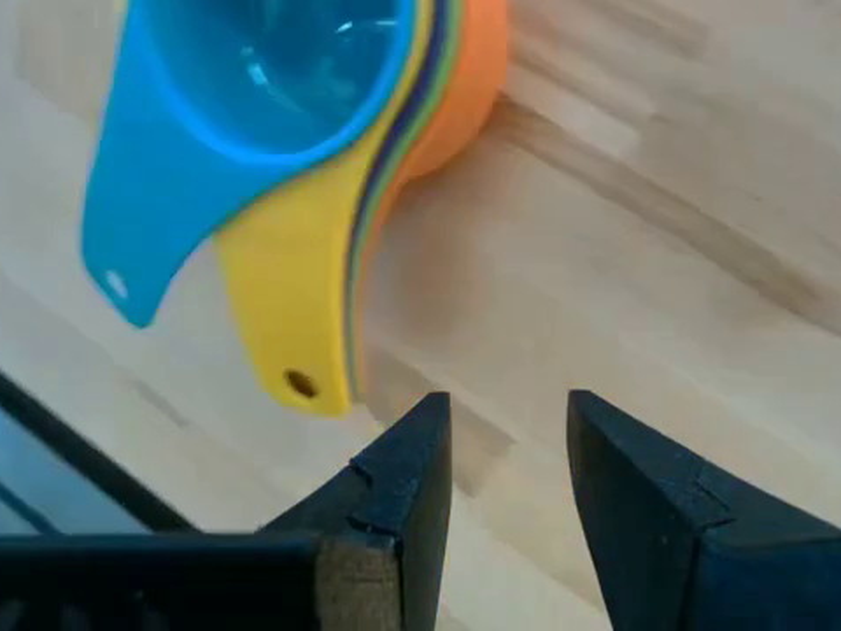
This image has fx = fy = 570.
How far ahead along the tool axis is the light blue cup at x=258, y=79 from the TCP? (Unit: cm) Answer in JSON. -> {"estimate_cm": 5.7}
